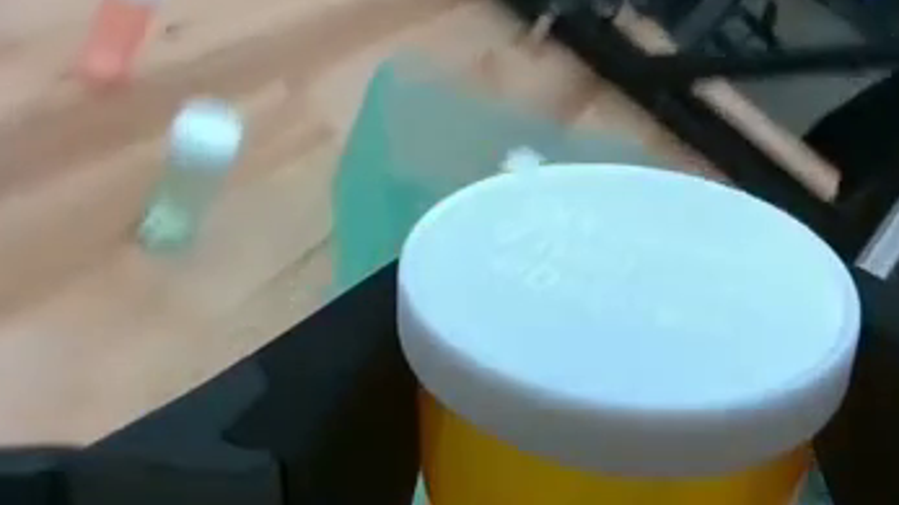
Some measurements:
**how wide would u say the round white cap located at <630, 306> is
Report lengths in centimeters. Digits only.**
4.3

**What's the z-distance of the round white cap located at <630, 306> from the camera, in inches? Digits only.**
3.0

